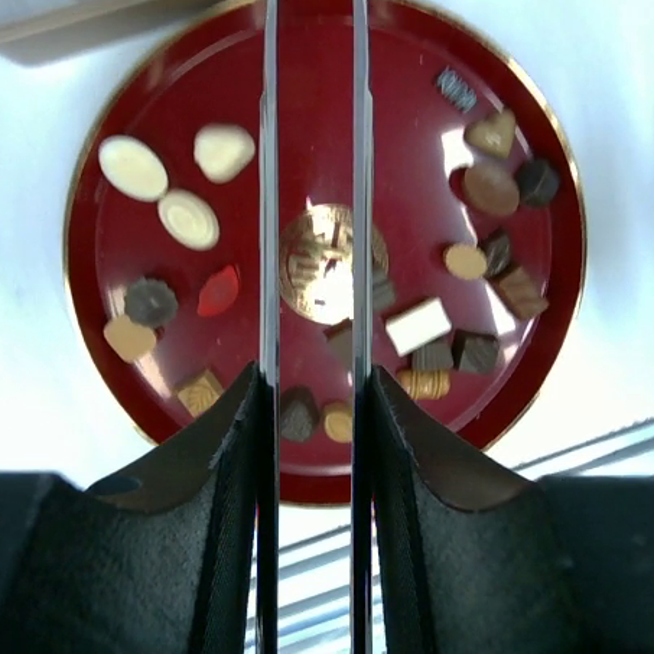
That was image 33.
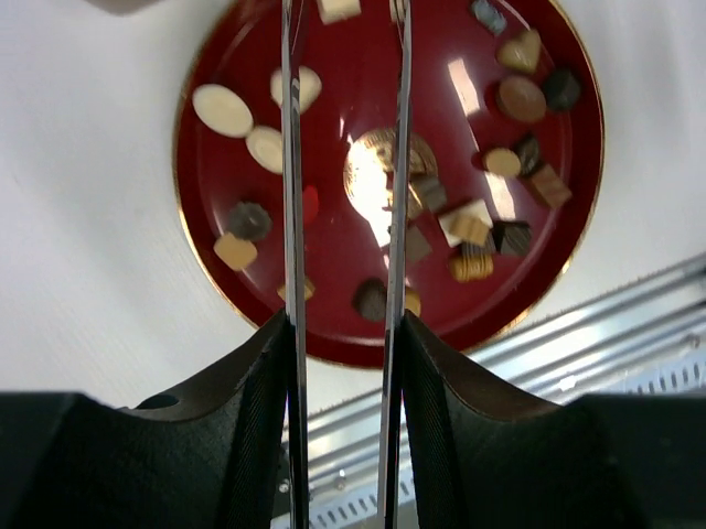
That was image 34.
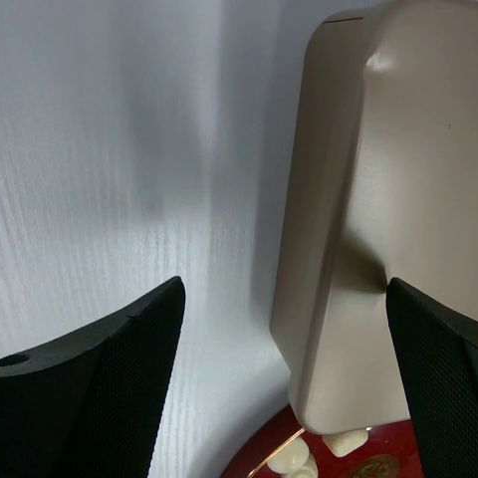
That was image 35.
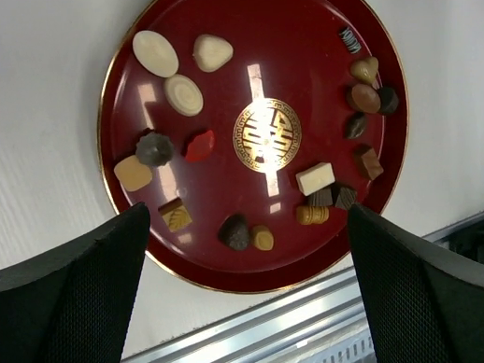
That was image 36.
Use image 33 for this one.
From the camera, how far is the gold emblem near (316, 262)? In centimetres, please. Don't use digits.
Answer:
thirty-five centimetres
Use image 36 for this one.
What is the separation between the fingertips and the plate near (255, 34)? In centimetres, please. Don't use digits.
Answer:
twenty-two centimetres
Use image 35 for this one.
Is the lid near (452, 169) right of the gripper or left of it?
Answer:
right
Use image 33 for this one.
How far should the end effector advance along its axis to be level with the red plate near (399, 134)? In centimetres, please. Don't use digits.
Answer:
twenty-one centimetres
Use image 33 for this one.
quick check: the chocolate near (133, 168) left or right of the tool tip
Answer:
left
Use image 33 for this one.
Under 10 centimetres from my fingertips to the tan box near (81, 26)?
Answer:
no
